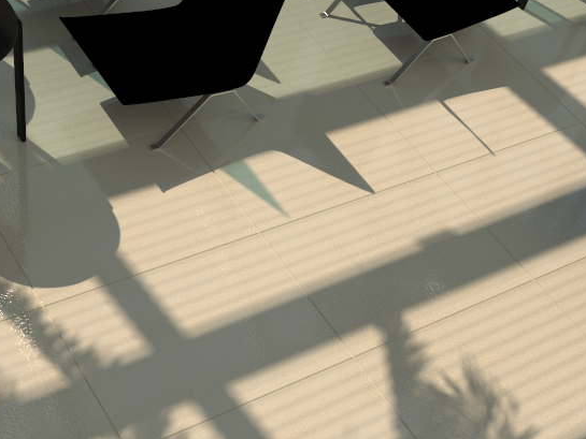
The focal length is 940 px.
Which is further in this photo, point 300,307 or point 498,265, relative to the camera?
point 498,265

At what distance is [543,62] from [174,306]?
313cm

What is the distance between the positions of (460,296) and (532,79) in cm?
193

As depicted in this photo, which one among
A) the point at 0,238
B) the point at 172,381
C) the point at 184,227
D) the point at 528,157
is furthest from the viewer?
the point at 528,157

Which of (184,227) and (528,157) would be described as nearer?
(184,227)

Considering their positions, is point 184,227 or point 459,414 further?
point 184,227

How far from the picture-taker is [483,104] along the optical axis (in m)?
5.68

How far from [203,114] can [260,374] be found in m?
1.69

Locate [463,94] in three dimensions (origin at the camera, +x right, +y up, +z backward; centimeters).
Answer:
(100, 72, -571)

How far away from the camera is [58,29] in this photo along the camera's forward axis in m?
5.39

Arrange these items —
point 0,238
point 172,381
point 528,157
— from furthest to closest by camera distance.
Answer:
1. point 528,157
2. point 0,238
3. point 172,381

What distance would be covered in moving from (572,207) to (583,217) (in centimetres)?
8

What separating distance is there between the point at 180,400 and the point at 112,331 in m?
0.45

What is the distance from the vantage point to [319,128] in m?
5.25

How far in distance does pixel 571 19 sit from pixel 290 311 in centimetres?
334

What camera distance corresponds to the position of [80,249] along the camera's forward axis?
4317 mm

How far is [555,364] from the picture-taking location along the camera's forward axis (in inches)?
174

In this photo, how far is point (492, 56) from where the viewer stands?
6.04 metres

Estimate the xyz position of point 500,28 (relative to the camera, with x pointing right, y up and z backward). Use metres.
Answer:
(1.32, 1.20, -6.27)

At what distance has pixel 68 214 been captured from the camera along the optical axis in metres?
4.45

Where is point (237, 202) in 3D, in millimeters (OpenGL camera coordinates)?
(-281, 82, -4737)

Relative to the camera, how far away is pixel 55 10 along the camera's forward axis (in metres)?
5.50

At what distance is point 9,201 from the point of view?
443cm
